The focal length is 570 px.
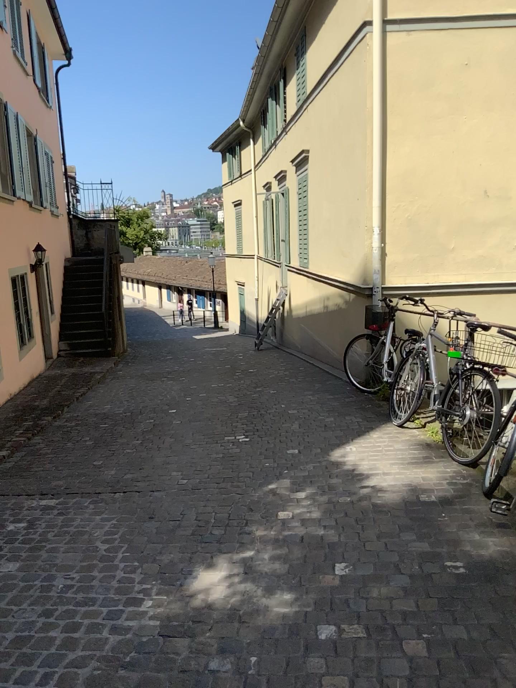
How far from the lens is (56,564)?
296cm

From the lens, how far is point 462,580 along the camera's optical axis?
8.47ft

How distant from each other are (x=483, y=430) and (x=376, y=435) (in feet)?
3.02

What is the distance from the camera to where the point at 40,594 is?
268 cm

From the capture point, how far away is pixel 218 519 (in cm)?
342

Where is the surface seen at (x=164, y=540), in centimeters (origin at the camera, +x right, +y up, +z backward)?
(-53, -110, -317)

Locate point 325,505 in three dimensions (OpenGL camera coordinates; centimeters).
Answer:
(41, -100, -352)

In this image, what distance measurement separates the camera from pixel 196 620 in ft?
7.85

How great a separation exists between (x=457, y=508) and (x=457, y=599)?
97cm

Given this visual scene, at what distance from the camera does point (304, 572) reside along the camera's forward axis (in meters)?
2.74

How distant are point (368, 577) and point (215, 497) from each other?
4.52 ft

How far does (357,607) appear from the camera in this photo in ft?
7.95

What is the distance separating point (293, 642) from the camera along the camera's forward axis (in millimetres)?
2217

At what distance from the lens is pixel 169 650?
7.25 ft

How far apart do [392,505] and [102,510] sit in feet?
5.97

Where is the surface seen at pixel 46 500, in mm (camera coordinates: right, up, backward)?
(-1461, -1081, -3920)
